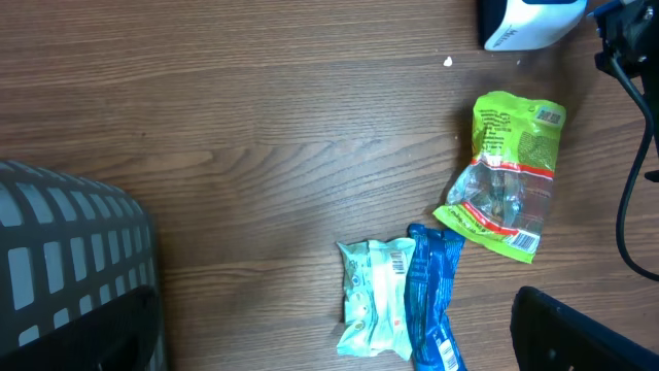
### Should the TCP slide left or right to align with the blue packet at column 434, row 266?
right

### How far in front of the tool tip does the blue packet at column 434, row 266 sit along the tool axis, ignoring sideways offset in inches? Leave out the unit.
8.3

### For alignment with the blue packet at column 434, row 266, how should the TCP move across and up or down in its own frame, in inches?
4.3 to the right, 6.3 down

